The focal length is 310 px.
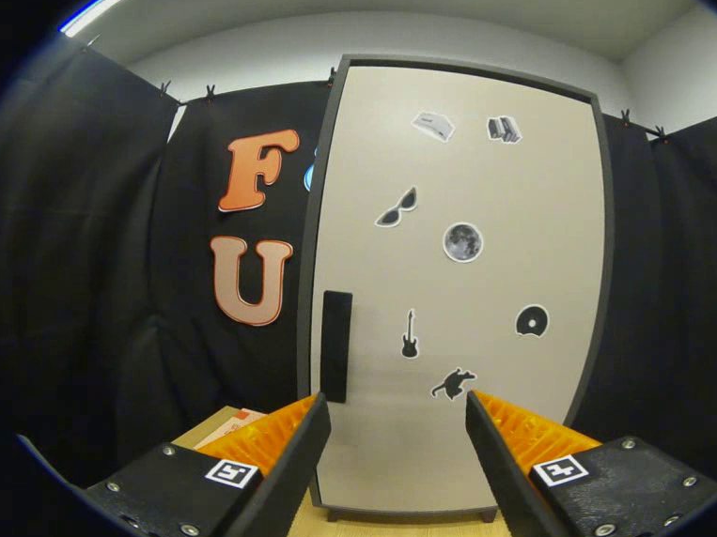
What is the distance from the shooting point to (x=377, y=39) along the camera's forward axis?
0.979 metres

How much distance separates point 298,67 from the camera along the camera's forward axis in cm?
100.3

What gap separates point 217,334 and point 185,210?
56.0cm

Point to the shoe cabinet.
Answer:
(459, 201)

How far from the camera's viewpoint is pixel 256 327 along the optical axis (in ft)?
3.445

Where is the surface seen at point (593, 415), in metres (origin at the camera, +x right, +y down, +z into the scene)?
(0.920, 0.694, 0.830)

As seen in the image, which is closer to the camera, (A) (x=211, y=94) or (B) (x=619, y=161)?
(B) (x=619, y=161)

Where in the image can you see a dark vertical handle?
(336, 346)

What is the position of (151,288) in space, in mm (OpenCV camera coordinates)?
(-835, 90, 1032)

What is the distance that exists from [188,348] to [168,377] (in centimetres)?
18.6

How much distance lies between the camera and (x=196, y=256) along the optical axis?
1067mm

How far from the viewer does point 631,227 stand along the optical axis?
32.29 inches

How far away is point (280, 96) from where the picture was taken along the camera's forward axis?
0.998 metres

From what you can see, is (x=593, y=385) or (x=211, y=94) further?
(x=211, y=94)

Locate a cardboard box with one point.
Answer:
(221,426)

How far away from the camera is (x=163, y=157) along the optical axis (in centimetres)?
104.9

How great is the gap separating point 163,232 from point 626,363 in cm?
188.9

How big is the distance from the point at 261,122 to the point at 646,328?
5.518 ft

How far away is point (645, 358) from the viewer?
69.6 centimetres
